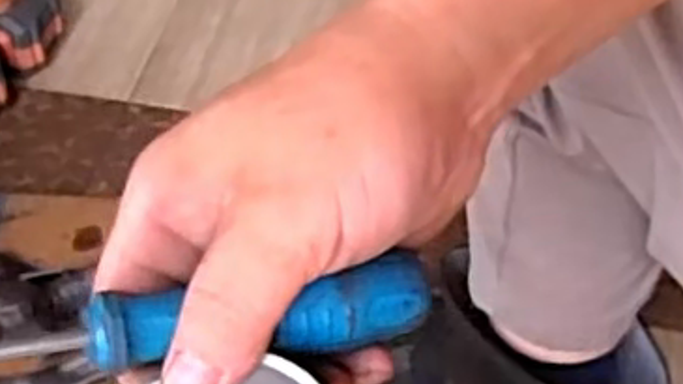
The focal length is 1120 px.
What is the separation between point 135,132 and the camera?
0.991 meters

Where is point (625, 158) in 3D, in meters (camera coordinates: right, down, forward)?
(0.113, -0.013, 0.467)

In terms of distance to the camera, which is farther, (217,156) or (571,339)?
(571,339)

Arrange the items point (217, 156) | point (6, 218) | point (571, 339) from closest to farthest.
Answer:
point (217, 156), point (571, 339), point (6, 218)

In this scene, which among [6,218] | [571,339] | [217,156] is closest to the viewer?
[217,156]

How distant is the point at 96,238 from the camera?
0.875 meters

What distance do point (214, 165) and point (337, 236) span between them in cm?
3.7

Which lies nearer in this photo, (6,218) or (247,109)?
(247,109)

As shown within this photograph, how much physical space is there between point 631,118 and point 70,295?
1.559ft

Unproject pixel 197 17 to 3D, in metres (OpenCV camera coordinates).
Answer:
(-0.144, -0.173, 1.113)

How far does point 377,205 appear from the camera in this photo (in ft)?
0.900

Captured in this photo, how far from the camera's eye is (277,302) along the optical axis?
0.276m

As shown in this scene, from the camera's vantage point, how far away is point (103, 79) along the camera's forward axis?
1.037m

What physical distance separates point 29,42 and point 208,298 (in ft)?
2.647

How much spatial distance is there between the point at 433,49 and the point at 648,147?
0.192 metres

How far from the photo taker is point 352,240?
10.83 inches

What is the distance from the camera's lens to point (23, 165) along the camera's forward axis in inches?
37.97

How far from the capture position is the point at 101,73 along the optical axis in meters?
1.042

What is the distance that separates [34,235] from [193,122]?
643 millimetres

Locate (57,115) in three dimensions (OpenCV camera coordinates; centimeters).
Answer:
(-26.2, -7.1, 101.2)

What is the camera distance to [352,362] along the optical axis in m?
0.314

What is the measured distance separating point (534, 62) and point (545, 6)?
0.015 metres
